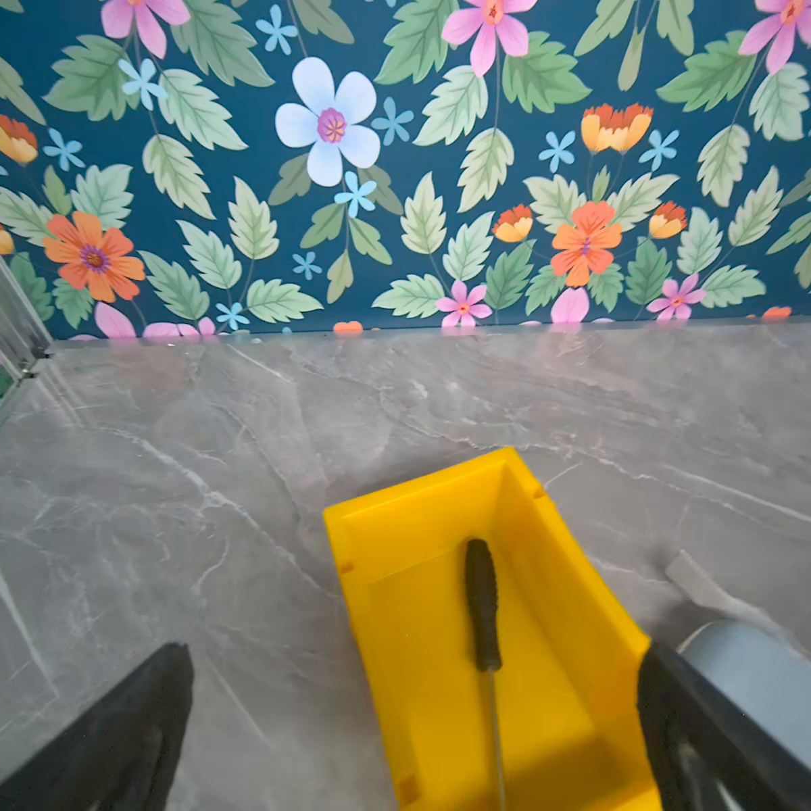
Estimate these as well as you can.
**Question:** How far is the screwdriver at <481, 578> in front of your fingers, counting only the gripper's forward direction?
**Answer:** 14.6 cm

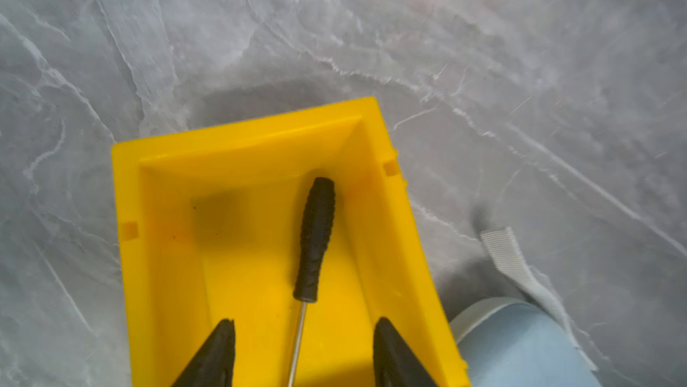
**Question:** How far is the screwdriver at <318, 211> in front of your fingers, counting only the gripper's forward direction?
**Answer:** 8.1 cm

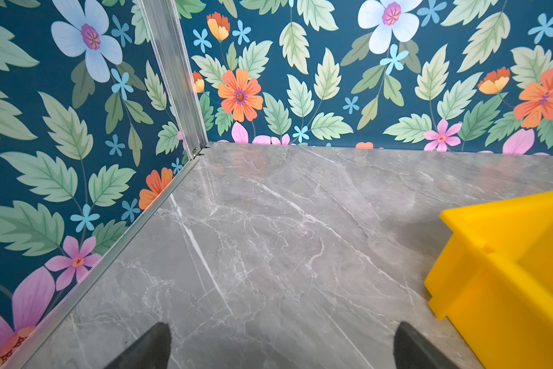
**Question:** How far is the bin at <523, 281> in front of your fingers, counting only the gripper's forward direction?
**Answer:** 2.9 cm

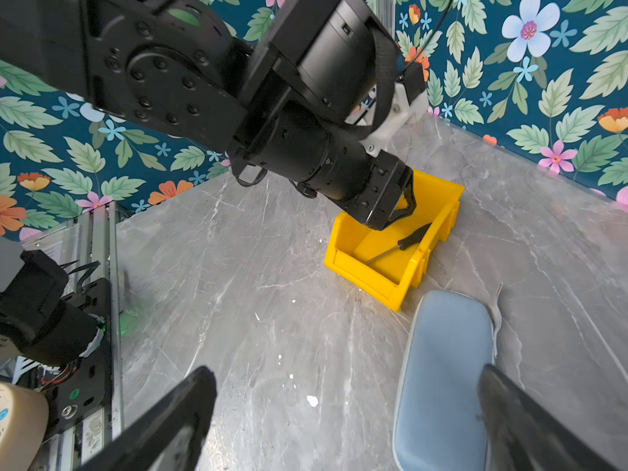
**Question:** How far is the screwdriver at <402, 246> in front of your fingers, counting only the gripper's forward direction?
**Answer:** 27.0 cm

